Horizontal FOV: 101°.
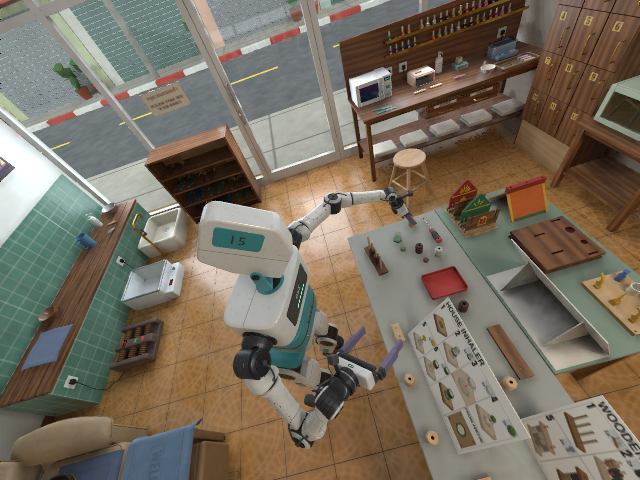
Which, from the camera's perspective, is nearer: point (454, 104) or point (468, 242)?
point (468, 242)

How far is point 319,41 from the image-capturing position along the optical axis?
2547 mm

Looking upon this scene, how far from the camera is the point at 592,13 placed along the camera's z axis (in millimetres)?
1820

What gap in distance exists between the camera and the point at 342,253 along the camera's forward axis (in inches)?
100.11

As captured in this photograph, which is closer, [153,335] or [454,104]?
[153,335]

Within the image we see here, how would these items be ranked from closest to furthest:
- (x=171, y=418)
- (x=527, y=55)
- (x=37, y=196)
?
(x=171, y=418)
(x=527, y=55)
(x=37, y=196)

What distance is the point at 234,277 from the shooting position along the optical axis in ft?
8.826

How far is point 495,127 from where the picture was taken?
3157 millimetres

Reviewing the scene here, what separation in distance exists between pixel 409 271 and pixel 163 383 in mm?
2166

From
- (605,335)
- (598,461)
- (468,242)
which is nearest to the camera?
(598,461)

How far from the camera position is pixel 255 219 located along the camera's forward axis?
0.666 meters

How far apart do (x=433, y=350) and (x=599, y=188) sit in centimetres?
223.7

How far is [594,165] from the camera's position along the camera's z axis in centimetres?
224.2

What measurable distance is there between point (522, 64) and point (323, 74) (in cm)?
184.6

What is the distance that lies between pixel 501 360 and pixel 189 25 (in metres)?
3.221

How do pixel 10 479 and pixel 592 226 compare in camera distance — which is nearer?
pixel 10 479

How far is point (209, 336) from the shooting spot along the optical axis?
7.650 feet

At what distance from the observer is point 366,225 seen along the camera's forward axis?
8.827 ft

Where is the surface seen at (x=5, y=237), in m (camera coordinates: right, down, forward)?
(-2.695, -0.021, 2.266)

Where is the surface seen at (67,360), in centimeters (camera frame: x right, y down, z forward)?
(-196.2, 93.6, 205.5)

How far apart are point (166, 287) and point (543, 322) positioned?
293.6 centimetres

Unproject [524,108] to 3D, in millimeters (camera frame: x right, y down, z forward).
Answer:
(2010, -1292, 2600)

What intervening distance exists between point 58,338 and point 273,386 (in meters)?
2.395
